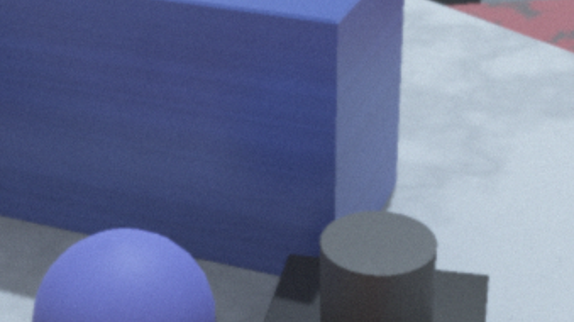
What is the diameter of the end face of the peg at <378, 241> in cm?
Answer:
2.7
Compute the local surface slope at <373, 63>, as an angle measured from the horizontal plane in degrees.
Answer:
90
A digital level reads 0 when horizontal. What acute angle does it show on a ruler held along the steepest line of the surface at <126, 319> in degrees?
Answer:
52
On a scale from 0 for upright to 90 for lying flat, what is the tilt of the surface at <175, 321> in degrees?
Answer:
26
